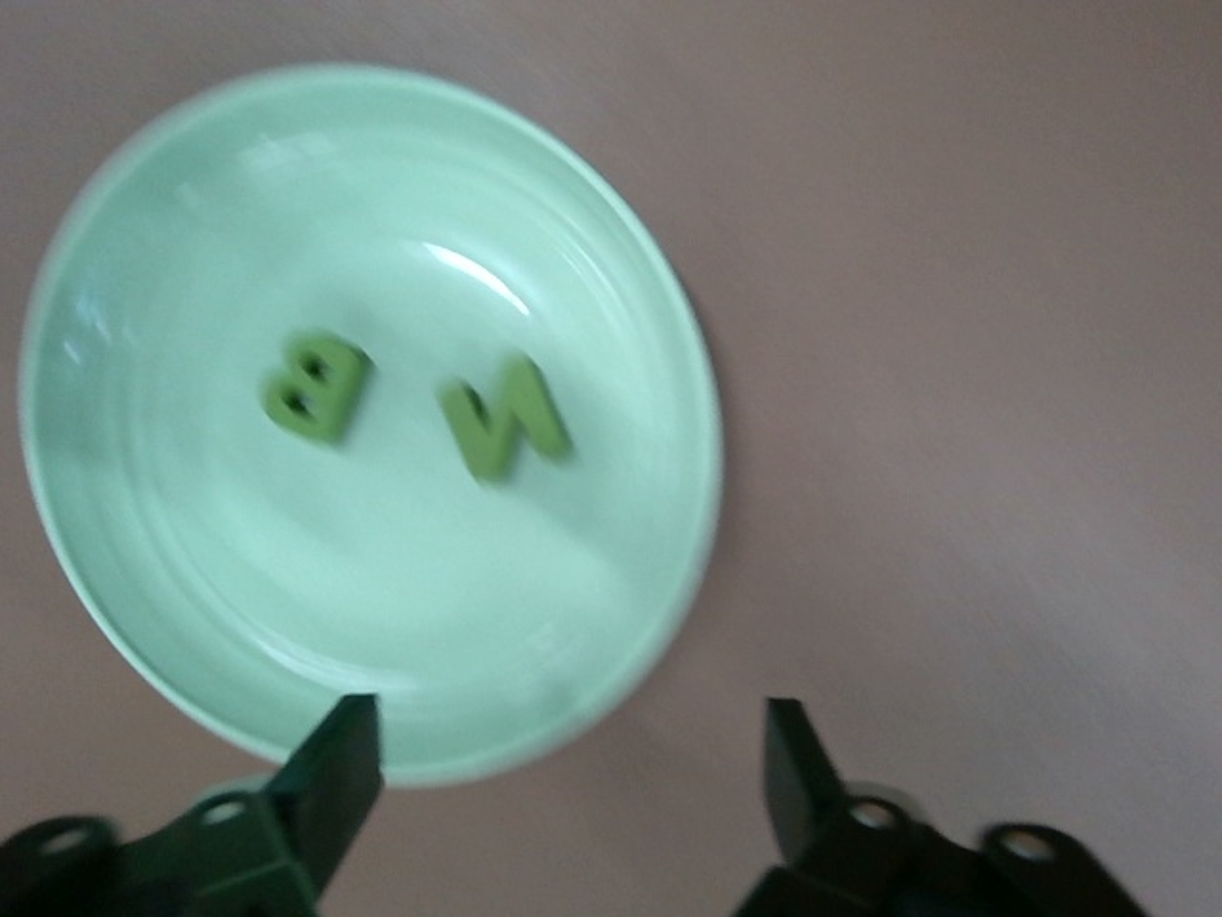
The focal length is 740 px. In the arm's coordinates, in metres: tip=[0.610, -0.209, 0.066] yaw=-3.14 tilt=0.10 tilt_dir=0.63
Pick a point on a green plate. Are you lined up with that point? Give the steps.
Green plate: pixel (134, 631)
Spot straight below the gripper: (596, 653)
Error right in the picture ≈ -0.141 m
Error up in the picture ≈ 0.005 m
Picture right, in the arm's axes = (cos(yaw), sin(yaw)) = (cos(-3.14), sin(-3.14)) = (-1.000, -0.002)
Picture up, in the arm's axes = (-sin(yaw), cos(yaw)) = (0.002, -1.000)
Move = error right × picture right + error up × picture up = -0.141 × (-1.000, -0.002) + 0.005 × (0.002, -1.000) = (0.141, -0.005) m
New position = tip + move = (0.610, -0.209) + (0.141, -0.005) = (0.751, -0.214) m
Distance to move = √(0.141² + (-0.005)²) = 0.141 m
Lined up (within 0.02 m)? 0.141 ≥ 0.02, so no
